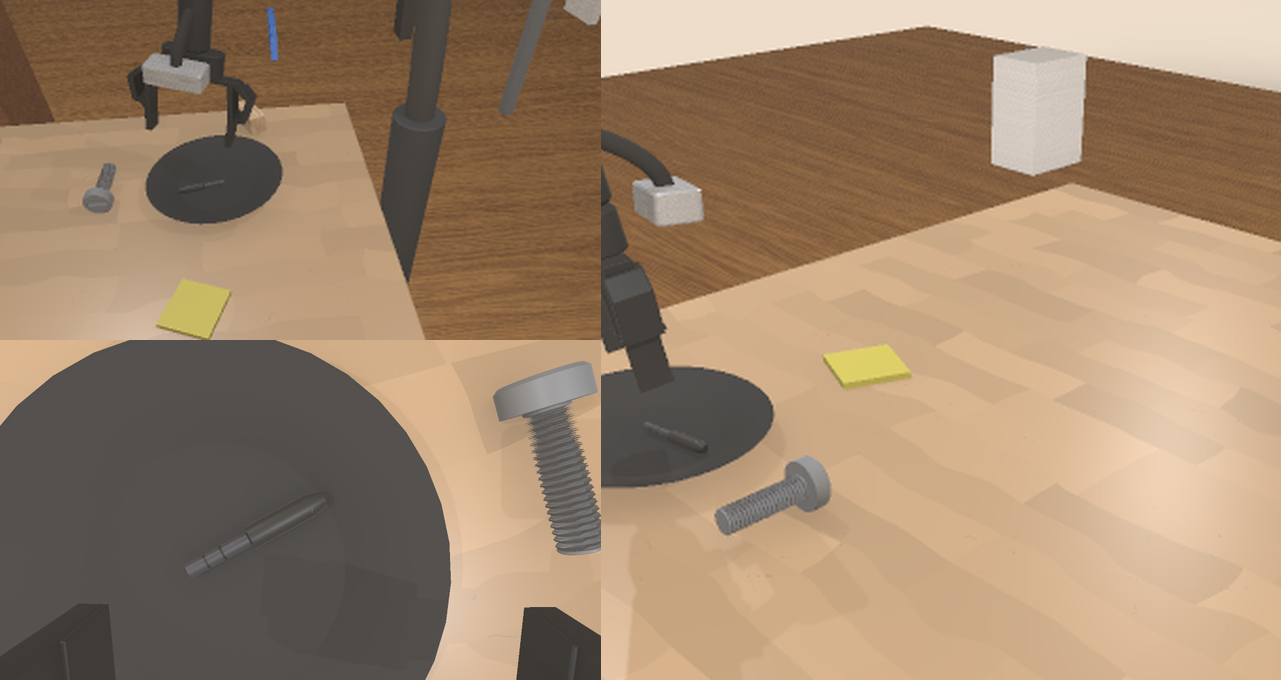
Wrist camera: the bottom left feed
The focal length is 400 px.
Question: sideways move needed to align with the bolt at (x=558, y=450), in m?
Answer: 0.105 meters right to line up with the bolt at (x=558, y=450).

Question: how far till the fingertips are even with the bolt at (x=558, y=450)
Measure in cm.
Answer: Approximately 8.2 centimeters.

